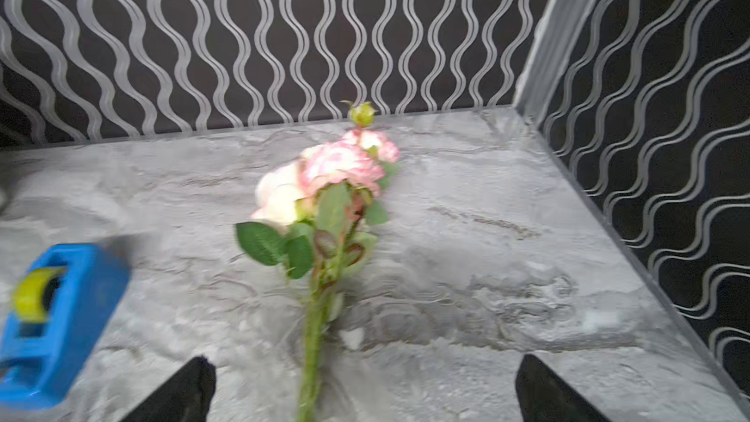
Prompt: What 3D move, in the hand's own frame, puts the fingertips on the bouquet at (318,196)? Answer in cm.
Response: left 4.6 / down 4.0 / forward 19.8

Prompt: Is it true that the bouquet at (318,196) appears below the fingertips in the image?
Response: no

